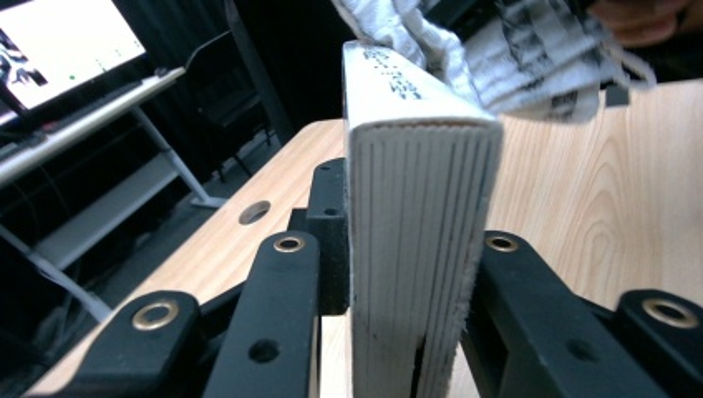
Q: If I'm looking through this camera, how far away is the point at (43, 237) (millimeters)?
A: 1569
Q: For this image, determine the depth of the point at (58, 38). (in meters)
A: 1.542
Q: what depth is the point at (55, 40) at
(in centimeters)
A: 152.9
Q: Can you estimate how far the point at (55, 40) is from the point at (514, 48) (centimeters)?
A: 200.6
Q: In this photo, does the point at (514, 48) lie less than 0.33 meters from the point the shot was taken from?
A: Yes
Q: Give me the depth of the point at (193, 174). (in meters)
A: 2.203
